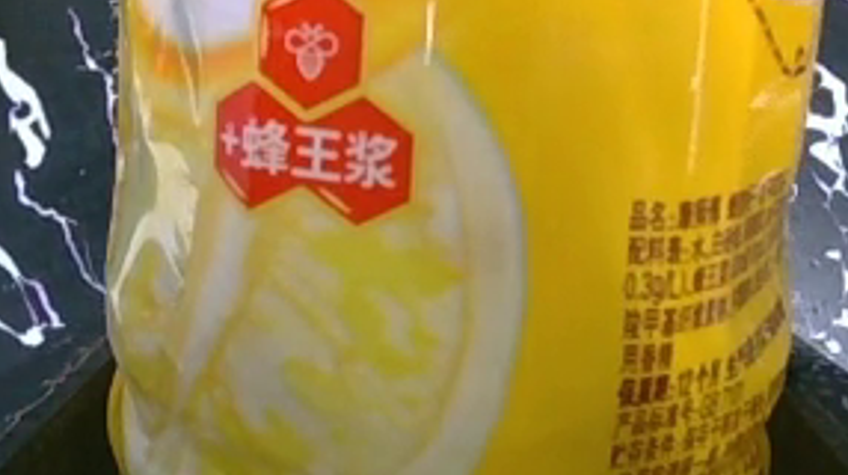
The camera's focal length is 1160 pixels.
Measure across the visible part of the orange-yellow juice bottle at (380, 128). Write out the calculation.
Real size ≈ 4.9 cm
Opposite edges: (122, 114), (797, 153)
Size in pixels = sqrt((797 - 122)^2 + (153 - 114)^2) = 676 px
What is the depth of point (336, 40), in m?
0.07
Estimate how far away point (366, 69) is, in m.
0.07
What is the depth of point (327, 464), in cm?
7.7
